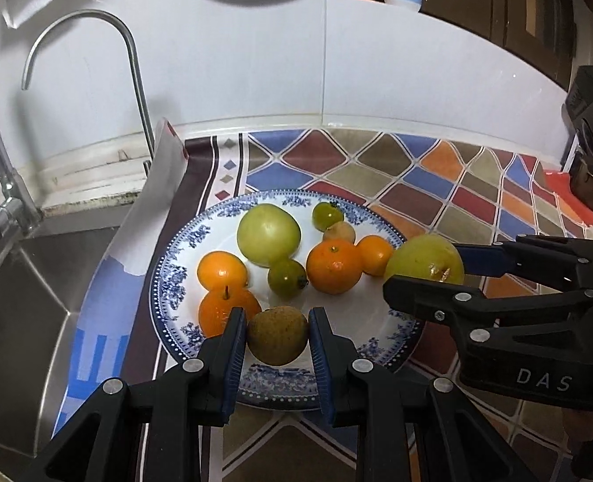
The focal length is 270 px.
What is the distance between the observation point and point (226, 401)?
0.067 m

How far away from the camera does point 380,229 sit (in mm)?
250

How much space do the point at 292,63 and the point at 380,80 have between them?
5.21 inches

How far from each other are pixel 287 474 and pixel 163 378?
104 millimetres

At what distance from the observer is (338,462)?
0.376 ft

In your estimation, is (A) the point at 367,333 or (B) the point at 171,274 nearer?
(A) the point at 367,333

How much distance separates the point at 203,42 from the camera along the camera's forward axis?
10.57 inches

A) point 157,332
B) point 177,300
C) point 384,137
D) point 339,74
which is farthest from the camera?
point 384,137

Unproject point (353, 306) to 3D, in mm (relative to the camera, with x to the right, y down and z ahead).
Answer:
(42, 48, 193)

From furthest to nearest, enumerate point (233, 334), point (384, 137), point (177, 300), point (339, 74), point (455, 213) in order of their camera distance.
point (384, 137) > point (339, 74) > point (455, 213) > point (177, 300) > point (233, 334)

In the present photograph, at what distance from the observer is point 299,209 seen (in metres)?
0.273

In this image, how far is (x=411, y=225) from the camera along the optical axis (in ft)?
0.902

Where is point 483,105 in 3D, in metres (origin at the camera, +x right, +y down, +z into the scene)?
(0.351, -0.249, 0.366)

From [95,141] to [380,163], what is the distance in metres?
0.448

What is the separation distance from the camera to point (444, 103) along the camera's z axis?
1.199ft

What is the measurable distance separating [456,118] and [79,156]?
2.124ft

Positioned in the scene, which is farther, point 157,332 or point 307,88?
point 307,88

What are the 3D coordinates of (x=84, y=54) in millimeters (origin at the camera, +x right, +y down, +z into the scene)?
(-295, -271, 225)

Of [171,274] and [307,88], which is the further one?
[307,88]

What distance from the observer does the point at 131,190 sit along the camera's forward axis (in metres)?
0.330

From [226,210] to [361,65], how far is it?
0.914ft

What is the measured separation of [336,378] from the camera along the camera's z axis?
73 millimetres

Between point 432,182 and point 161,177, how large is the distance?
0.358 meters
